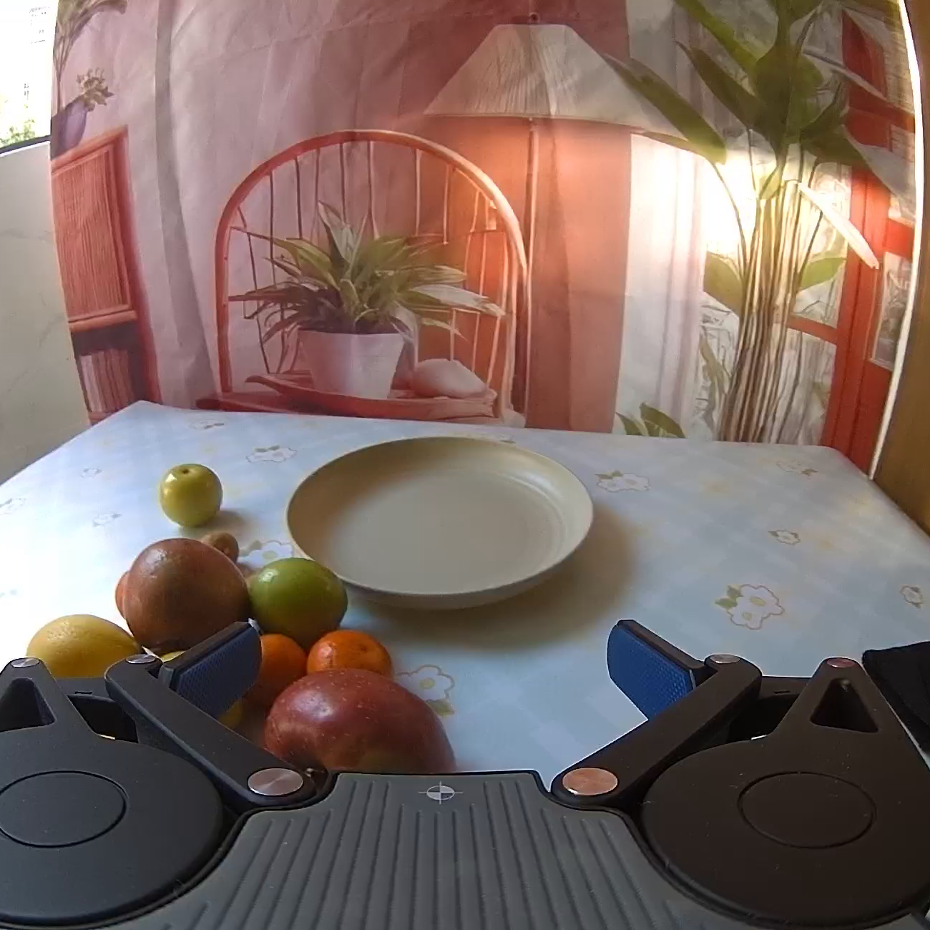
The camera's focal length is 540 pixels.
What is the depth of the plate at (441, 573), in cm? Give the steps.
True size ≈ 18.7 cm
Opposite edges: (289, 534), (594, 511)
Apparent size = √((594 - 289)² + (534 - 511)²) = 306 px
Distance = focal length × true size / apparent size = 540 × 18.7 / 306 = 33.0 cm
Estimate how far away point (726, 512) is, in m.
0.368
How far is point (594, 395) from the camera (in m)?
0.614
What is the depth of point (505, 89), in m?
0.446
